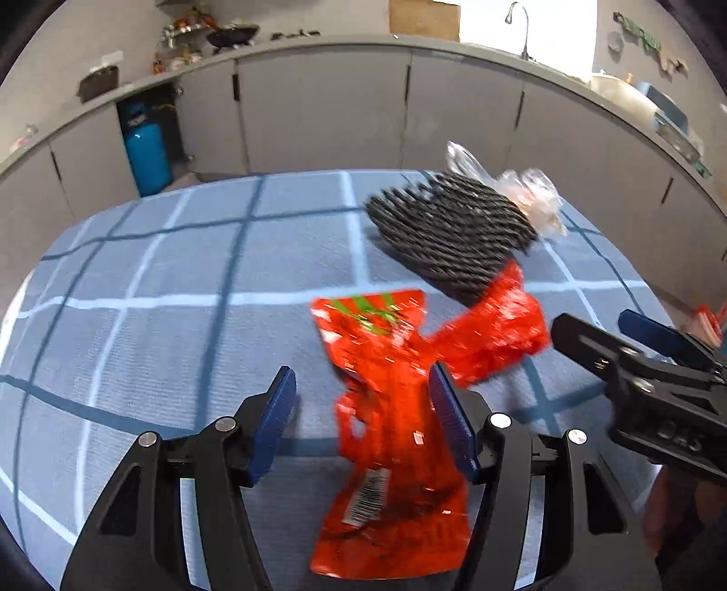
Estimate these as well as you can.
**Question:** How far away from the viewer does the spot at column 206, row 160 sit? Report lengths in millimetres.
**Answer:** Its depth is about 1344 millimetres.

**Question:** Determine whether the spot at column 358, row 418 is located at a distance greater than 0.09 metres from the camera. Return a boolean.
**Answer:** True

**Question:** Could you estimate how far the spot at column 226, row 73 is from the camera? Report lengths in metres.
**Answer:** That's 0.923 metres.

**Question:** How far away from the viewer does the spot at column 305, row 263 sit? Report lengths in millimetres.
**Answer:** Its depth is about 220 millimetres.

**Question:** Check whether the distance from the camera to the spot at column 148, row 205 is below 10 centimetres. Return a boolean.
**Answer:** False

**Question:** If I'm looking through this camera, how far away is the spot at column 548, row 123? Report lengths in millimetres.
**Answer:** Approximately 730 millimetres.

